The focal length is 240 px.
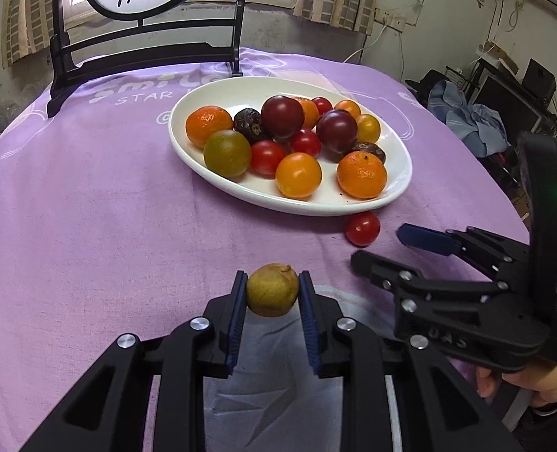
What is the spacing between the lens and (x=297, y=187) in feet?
0.568

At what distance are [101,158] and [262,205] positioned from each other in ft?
0.608

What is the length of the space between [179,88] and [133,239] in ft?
0.846

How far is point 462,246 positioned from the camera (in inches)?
5.72

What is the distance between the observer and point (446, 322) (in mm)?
84

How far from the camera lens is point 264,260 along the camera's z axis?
164mm

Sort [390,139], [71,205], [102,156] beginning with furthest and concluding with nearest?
1. [390,139]
2. [102,156]
3. [71,205]

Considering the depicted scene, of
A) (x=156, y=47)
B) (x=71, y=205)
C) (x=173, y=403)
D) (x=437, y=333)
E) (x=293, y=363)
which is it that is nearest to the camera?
(x=173, y=403)

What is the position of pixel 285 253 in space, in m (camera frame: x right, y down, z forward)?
(0.005, 0.020, 0.170)

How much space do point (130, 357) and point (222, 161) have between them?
0.143 metres

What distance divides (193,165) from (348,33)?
1131 millimetres

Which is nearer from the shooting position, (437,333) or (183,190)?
(437,333)

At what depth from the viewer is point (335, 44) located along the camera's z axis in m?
0.863

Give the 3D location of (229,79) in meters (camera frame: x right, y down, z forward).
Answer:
(-0.064, -0.193, 0.272)

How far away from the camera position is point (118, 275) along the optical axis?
136 mm

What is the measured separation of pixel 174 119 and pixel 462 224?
33.2 centimetres

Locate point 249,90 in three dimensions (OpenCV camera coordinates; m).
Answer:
(-0.037, -0.182, 0.287)

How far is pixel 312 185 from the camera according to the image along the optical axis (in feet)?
0.584

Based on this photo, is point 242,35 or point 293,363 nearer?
point 293,363

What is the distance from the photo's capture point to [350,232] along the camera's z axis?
7.09 inches

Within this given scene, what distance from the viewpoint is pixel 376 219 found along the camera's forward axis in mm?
179

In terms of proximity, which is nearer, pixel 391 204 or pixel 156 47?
pixel 391 204

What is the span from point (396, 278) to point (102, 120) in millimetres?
357
